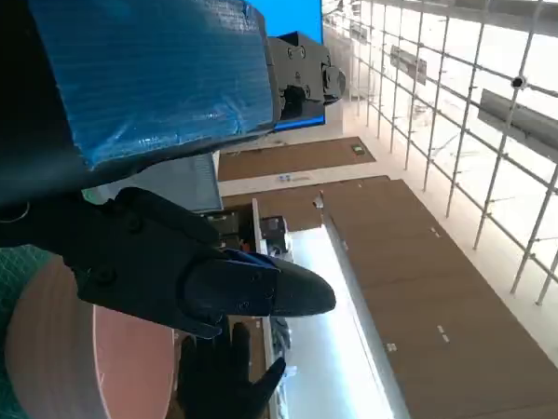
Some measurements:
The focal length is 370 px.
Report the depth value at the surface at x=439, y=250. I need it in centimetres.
296.3 cm.

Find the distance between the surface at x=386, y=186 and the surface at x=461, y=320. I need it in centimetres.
162.8 cm.

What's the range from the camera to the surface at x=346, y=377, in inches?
93.8 in.

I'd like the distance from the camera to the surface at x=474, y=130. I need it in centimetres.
336.2 cm.

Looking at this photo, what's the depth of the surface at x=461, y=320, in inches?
94.8 in.

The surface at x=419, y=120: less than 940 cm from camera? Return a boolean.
True

